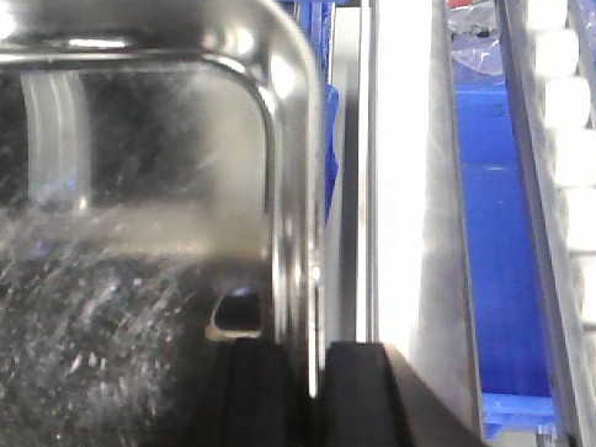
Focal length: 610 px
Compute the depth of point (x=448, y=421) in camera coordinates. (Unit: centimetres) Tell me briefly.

It's roughly 9.0 centimetres from the lens.

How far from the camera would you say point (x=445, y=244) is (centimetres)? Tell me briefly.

The camera is 23.7 centimetres from point (x=445, y=244).

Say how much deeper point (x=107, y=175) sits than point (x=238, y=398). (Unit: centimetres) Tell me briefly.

Something like 8.8 centimetres.

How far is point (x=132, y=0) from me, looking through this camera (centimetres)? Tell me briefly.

Approximately 18.0 centimetres.

